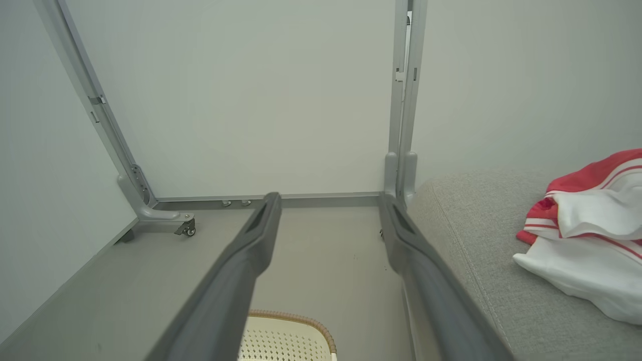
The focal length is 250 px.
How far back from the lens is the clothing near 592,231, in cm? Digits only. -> 22
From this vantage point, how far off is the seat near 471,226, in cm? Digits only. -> 35
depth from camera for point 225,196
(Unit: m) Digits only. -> 0.98
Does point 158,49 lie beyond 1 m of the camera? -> Nope.
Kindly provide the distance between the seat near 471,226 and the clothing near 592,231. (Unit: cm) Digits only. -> 14
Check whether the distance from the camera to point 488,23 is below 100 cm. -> Yep.
